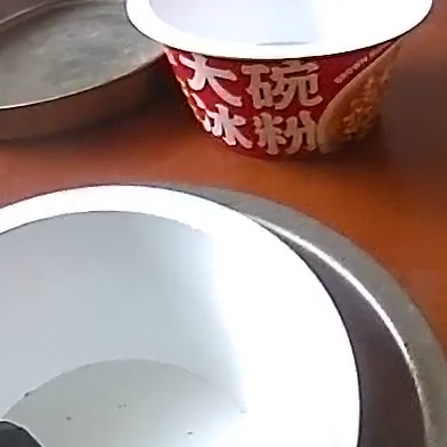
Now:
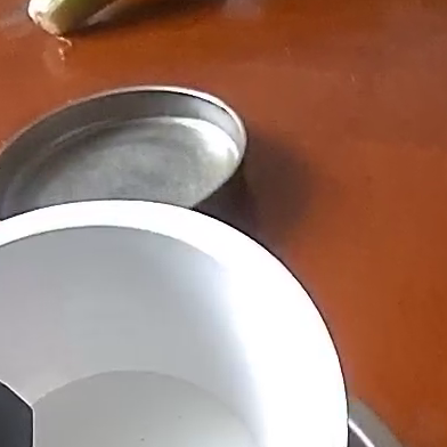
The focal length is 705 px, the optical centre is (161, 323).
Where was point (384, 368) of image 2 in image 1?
[370, 233]
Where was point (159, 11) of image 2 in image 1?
out of view
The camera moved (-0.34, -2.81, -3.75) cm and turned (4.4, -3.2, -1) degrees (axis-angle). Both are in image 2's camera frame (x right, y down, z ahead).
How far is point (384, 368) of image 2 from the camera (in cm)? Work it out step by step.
Same point in image 1: (370, 233)
Lens distortion: too large to triangulate
Depth ≈ 25.4 cm
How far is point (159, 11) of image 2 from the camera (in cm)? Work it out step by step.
Same point in image 1: out of view, so can't triangulate
Depth ≈ 52.9 cm
